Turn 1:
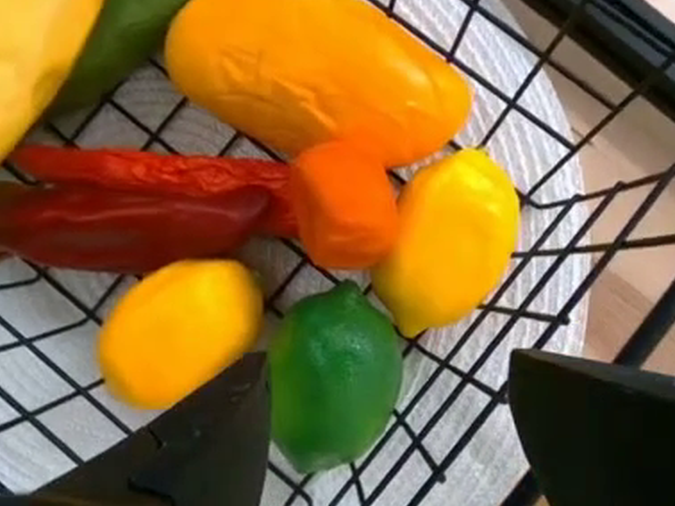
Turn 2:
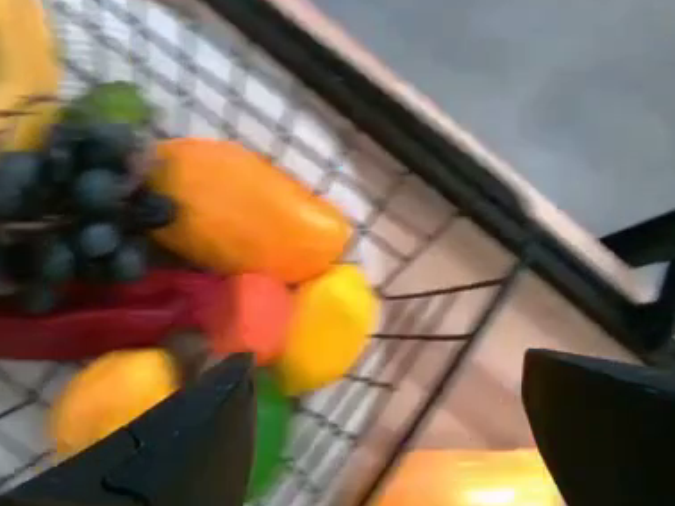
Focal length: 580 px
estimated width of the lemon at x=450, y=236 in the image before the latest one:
4.1cm
